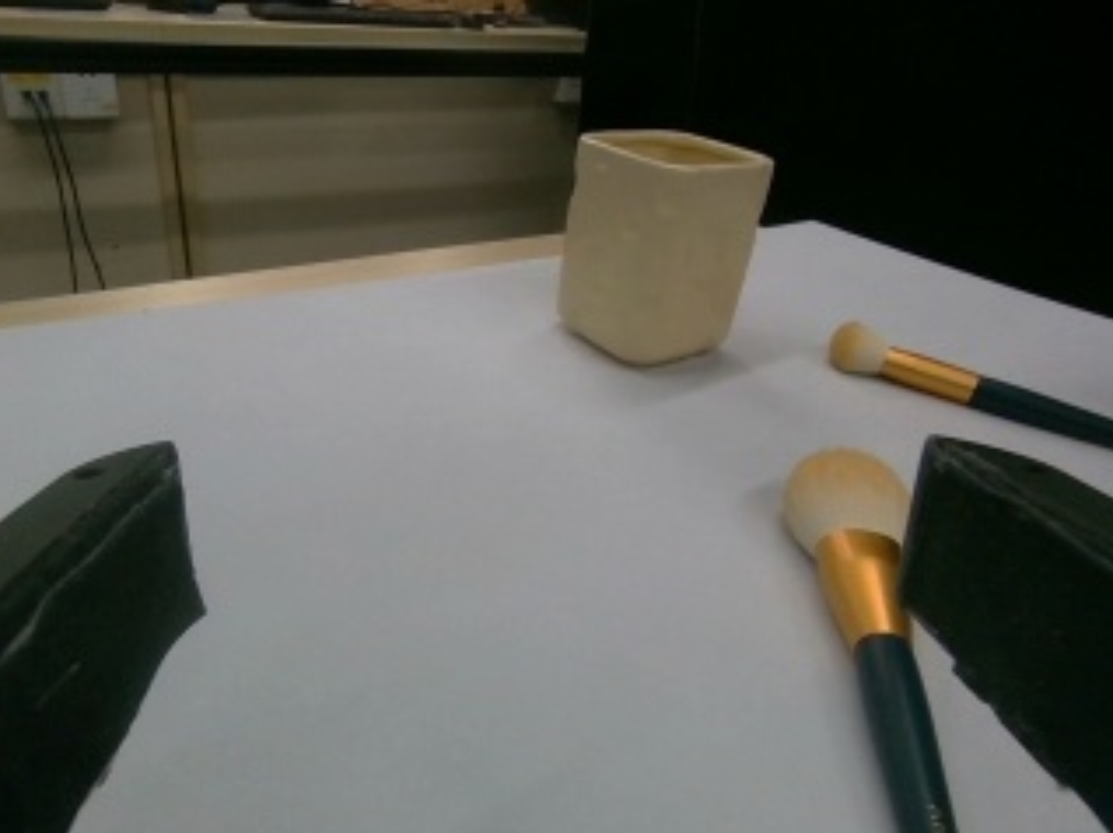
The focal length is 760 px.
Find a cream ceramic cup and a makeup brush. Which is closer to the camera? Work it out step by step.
Cream ceramic cup: at (673, 187), depth: about 35.6 cm
Makeup brush: at (848, 498), depth: about 27.0 cm
Comparison: 27.0 < 35.6
Answer: makeup brush
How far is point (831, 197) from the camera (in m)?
1.038
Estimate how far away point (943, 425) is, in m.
0.384
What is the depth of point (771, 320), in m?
0.491
